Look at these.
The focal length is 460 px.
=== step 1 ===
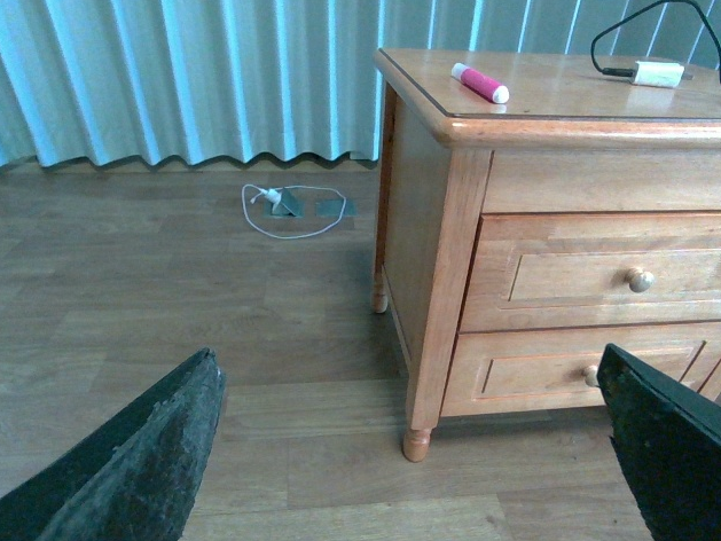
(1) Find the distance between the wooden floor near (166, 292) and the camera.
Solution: 100.6cm
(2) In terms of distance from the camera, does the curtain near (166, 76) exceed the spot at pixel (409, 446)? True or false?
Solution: true
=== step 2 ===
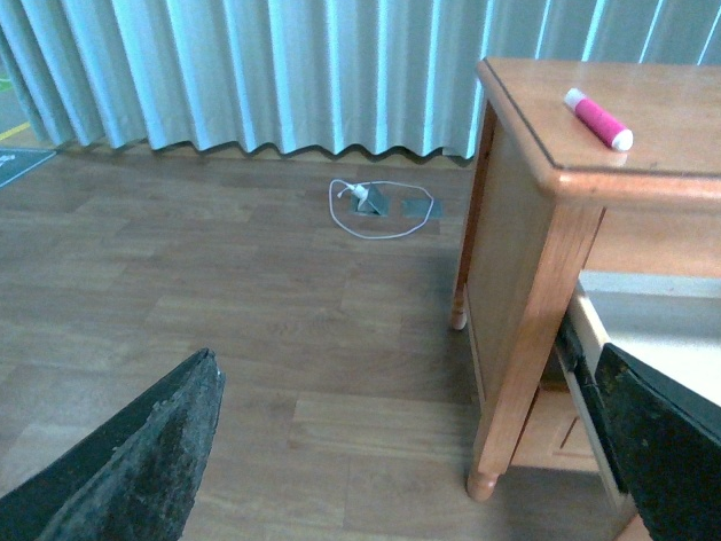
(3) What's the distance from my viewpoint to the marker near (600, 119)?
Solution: 38.9cm
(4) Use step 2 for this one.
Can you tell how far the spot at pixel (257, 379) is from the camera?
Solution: 82.7cm
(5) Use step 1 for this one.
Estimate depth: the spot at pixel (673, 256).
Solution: 49.5cm
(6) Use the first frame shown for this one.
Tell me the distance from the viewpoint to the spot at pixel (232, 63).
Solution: 138.1cm
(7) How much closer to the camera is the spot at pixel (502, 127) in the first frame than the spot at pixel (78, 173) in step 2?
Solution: 121.2cm
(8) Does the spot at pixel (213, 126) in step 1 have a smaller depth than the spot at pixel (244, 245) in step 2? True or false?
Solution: false
